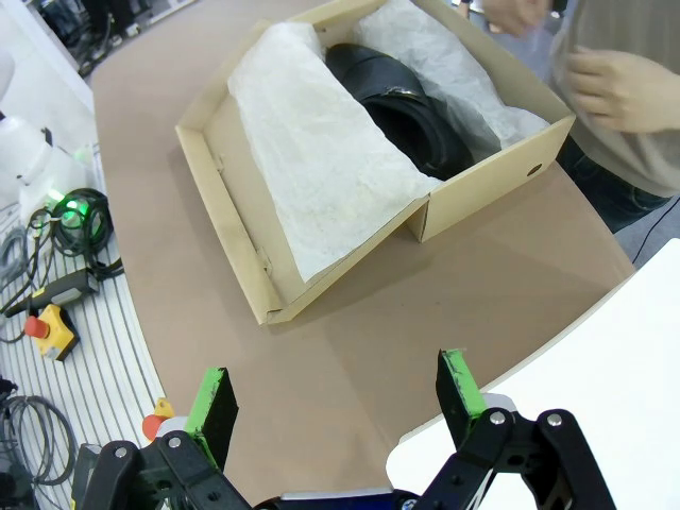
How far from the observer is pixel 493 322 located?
1.325ft

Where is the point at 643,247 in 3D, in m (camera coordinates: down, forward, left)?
(-0.066, 1.292, -1.310)

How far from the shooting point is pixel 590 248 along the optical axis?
41.5cm

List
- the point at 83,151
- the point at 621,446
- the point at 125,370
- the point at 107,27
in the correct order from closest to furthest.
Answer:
the point at 621,446 < the point at 125,370 < the point at 83,151 < the point at 107,27

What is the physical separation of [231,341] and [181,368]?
75mm

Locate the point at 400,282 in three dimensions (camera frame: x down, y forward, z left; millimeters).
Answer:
(23, 433, -68)

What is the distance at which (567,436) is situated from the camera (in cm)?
8.0

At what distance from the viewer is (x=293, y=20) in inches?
17.82

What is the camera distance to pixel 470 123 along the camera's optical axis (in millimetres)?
421

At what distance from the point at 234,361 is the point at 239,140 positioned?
11.38 inches

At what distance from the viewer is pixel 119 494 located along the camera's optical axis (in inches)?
2.76

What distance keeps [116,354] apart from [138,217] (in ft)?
0.85

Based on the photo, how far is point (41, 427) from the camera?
1.775 feet

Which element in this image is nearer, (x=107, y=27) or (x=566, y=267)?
(x=566, y=267)

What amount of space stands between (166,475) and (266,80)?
47.8 cm

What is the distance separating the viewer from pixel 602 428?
34.4 centimetres

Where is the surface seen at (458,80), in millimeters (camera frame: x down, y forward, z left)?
(-219, 412, -142)

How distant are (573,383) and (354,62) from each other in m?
0.48

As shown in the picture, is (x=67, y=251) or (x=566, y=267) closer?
(x=566, y=267)

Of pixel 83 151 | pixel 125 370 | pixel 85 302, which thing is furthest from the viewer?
pixel 83 151

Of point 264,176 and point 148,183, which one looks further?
point 148,183

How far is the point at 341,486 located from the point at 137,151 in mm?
577

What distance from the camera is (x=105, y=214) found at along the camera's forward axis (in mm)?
682
